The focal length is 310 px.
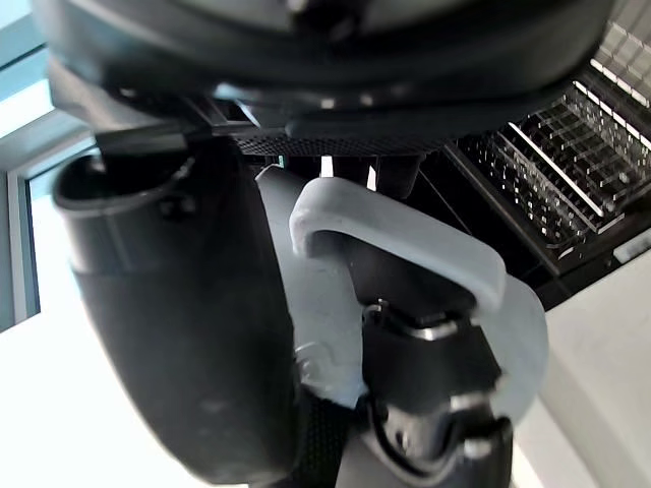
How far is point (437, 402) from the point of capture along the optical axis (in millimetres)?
84

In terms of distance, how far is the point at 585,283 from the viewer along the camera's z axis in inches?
13.38

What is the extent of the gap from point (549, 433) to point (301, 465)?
0.272 m

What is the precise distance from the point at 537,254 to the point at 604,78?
28.6 cm

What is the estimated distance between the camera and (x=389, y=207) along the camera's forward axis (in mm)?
76

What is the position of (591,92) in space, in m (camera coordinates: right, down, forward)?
(0.363, -0.218, 0.422)

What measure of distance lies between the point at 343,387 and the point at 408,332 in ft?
0.088

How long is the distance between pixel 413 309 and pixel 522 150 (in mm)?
452

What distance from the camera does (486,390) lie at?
0.269 feet

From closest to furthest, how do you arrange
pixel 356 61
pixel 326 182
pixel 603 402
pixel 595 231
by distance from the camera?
pixel 356 61 < pixel 326 182 < pixel 603 402 < pixel 595 231

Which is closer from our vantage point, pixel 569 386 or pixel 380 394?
pixel 380 394

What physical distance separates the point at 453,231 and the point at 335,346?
0.044 metres

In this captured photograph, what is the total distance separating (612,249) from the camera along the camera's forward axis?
350 millimetres

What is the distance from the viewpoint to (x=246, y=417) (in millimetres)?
62

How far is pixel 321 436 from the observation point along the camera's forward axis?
8.9 centimetres

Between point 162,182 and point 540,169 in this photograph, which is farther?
point 540,169

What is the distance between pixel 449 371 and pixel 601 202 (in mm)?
431

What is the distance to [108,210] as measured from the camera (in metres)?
0.042

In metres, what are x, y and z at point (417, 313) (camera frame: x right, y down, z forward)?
(0.022, 0.016, 0.077)

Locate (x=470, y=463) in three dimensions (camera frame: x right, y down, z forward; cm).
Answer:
(3.8, 5.8, 8.4)

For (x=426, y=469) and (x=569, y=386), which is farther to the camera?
(x=569, y=386)

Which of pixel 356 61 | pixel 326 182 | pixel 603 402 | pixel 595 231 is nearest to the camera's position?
pixel 356 61

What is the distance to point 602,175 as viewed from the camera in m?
0.384
